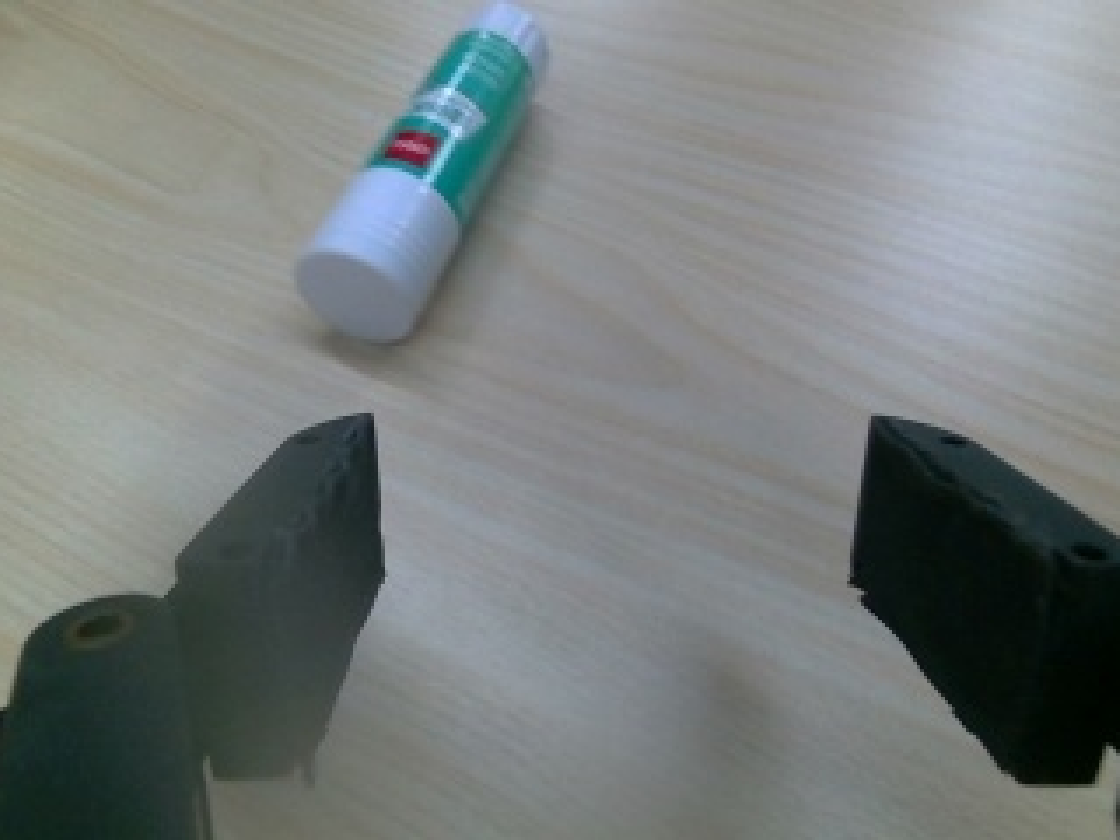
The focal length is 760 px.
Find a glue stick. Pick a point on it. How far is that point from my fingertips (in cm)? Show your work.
Where the fingertips would meet: pixel (611, 463), depth ~ 11.2 cm
Glue stick: pixel (369, 267), depth ~ 14.4 cm
Ahead = object depth - fingertip depth = 14.4 - 11.2 = 3.2 cm
Right of the fingertips ~ -4.3 cm
Down from the fingertips ~ -3.5 cm
Straight-line distance = sqrt(ahead**2 + right**2 + down**2) = sqrt(3.2**2 + (-4.3)**2 + (-3.5)**2) = 6.4 cm
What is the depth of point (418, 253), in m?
0.15
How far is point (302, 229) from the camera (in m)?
0.18
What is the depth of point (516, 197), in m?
0.19
